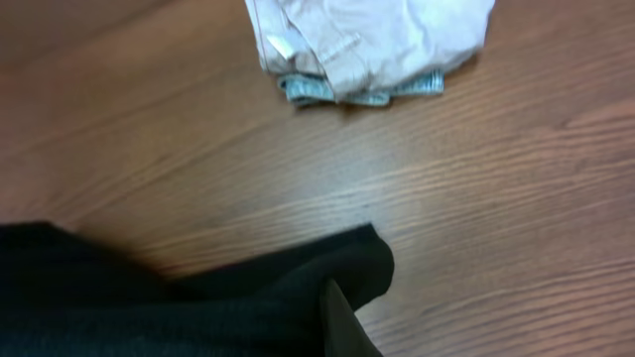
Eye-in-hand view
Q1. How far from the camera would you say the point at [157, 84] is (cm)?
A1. about 49.8 centimetres

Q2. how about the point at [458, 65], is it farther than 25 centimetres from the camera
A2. yes

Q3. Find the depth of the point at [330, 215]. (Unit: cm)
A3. about 41.2 centimetres

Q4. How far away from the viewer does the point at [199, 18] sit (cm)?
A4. about 50.5 centimetres

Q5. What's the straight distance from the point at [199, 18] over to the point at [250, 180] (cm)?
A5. about 28.0 centimetres

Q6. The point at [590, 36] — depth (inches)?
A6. about 15.4 inches

